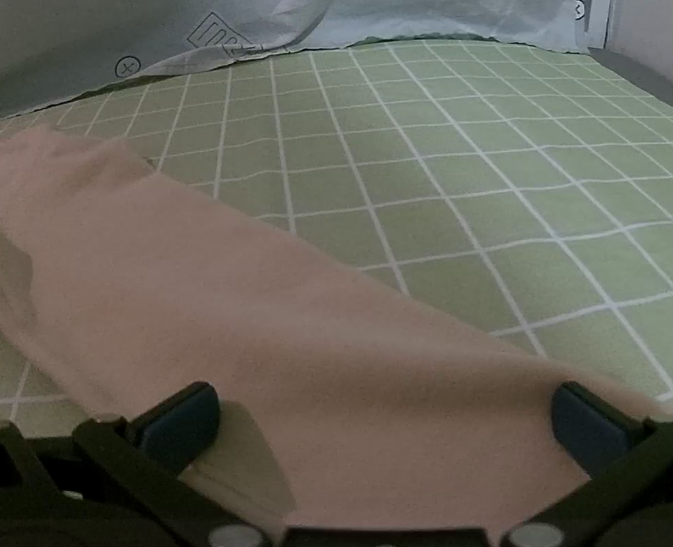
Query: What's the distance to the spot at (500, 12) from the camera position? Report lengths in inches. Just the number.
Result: 18
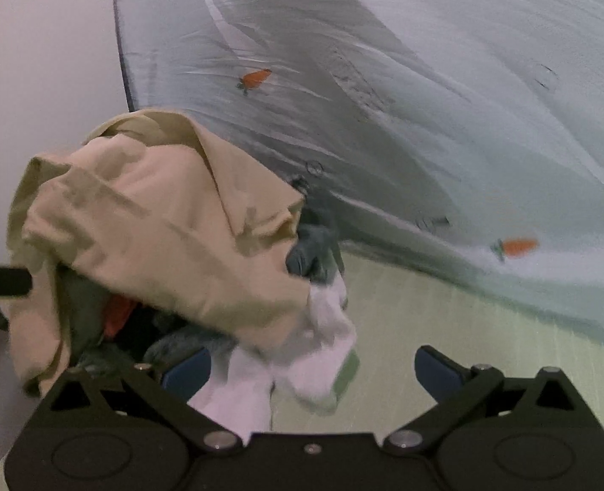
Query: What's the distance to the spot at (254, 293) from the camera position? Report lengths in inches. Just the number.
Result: 12
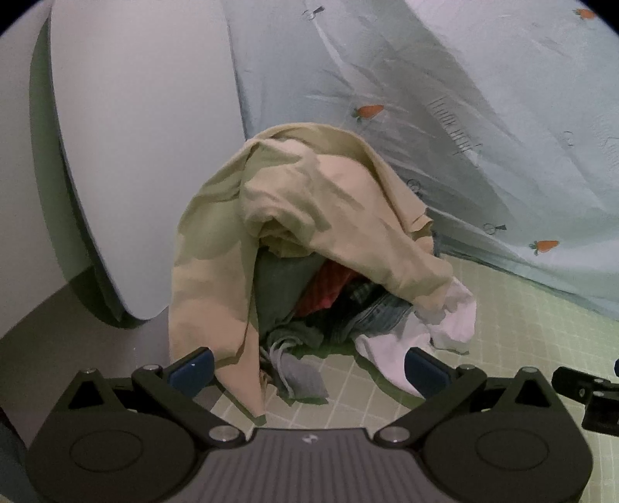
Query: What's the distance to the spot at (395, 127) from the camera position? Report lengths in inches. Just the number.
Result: 20
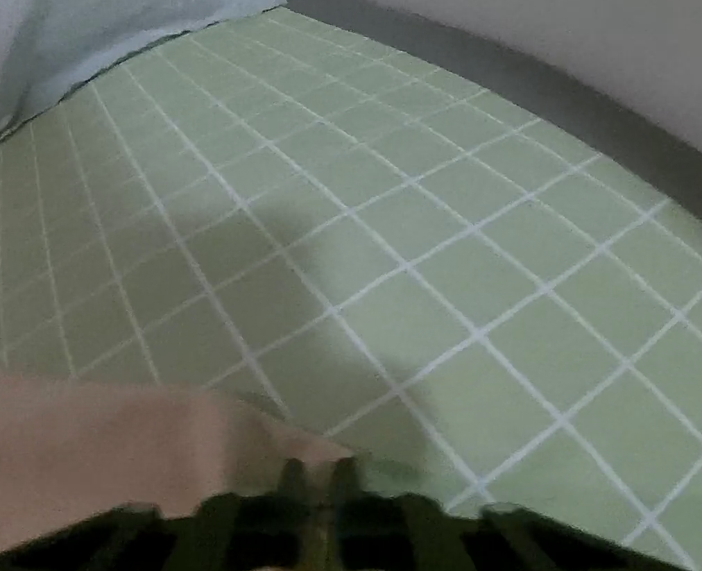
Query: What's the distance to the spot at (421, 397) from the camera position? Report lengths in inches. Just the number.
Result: 7
